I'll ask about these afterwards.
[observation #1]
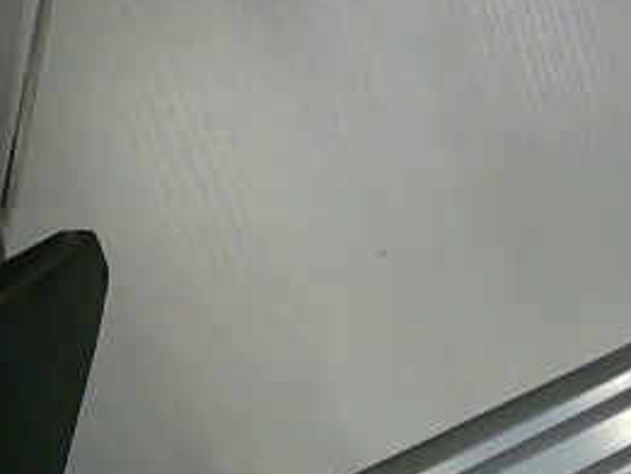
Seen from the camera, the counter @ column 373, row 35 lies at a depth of 35 centimetres.
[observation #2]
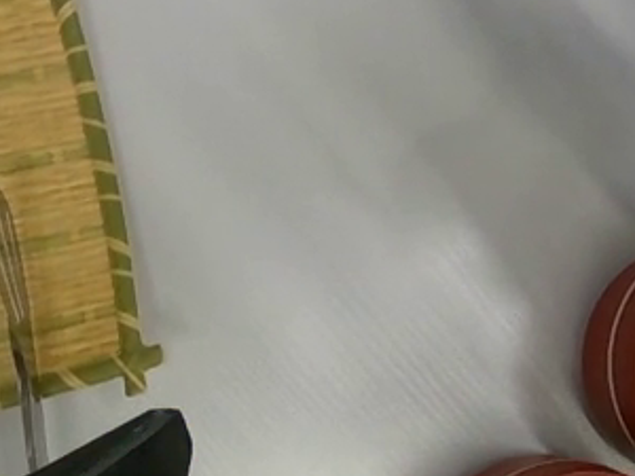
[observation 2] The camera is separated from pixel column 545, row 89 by 40 centimetres.
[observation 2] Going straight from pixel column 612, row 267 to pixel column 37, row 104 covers 27 centimetres.
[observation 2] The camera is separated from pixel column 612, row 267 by 39 centimetres.
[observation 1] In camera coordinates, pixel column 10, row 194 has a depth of 34 centimetres.
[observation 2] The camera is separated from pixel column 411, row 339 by 38 centimetres.
